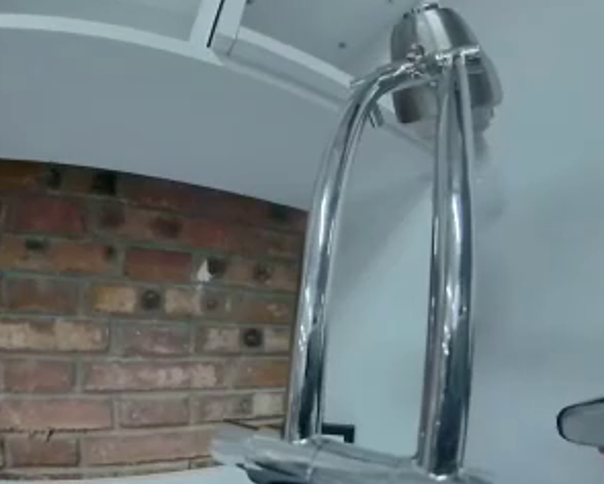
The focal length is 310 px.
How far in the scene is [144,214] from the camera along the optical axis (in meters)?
0.476

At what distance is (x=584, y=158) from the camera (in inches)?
19.11

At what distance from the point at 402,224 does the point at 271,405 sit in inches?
15.05

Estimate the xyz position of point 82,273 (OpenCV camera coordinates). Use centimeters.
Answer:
(-32.6, 3.2, 41.4)

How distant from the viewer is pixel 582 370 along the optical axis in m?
0.399

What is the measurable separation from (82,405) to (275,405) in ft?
1.056

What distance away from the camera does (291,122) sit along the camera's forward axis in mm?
317

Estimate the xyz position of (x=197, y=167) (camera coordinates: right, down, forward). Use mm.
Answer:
(-138, -102, 414)

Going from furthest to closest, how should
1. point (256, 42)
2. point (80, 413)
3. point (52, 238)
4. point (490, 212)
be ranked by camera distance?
point (490, 212) → point (52, 238) → point (80, 413) → point (256, 42)

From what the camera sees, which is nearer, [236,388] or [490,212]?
[236,388]

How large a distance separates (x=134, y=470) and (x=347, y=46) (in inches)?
32.36

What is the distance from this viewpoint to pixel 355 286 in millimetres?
484

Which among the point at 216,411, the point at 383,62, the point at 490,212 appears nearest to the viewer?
the point at 216,411

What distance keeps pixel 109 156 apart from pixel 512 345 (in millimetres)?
764

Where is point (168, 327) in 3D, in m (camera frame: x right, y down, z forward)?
(-0.212, 0.126, 0.455)

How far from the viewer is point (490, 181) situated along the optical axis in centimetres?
66.5

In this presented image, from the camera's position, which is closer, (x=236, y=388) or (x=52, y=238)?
(x=52, y=238)

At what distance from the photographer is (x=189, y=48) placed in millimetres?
235

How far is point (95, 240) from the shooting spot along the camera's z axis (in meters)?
0.433

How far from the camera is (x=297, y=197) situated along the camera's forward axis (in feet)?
1.643

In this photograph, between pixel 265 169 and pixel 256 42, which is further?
pixel 265 169

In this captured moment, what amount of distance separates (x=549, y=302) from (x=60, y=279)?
2.762 feet

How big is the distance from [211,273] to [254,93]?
0.313 meters
